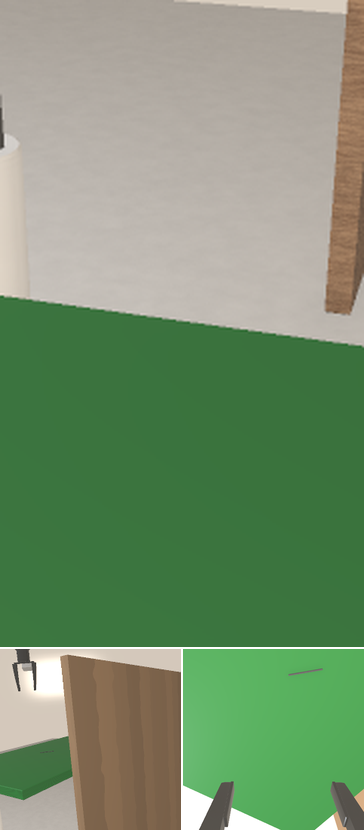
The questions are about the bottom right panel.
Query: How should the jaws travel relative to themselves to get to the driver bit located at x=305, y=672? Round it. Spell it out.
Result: right: six centimetres, up: one centimetre, forward: twenty-nine centimetres
